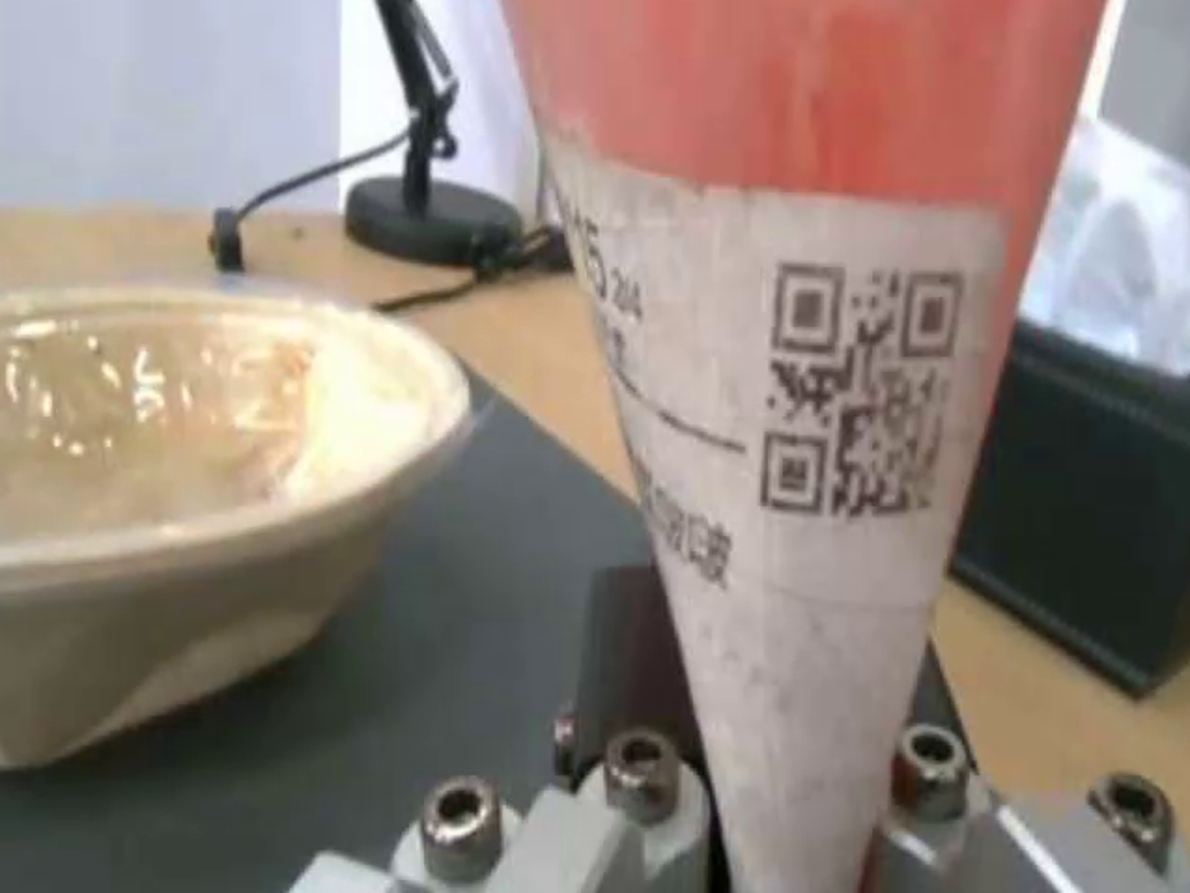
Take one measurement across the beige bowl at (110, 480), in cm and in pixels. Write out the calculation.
Real span ≈ 13.2 cm
Edges: (110, 288), (110, 731)
Span in pixels = 731 − 288 = 443 px
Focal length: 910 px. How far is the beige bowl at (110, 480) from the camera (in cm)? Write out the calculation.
Distance from the camera = focal length × real span / span in pixels = 910 × 13.2 / 443 = 27.1 cm
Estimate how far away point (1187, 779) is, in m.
0.306
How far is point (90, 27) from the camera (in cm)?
96.2
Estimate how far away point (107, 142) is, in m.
1.008
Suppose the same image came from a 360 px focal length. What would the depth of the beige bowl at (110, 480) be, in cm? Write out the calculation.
Distance from the camera = focal length × real span / span in pixels = 360 × 13.2 / 443 = 10.7 cm
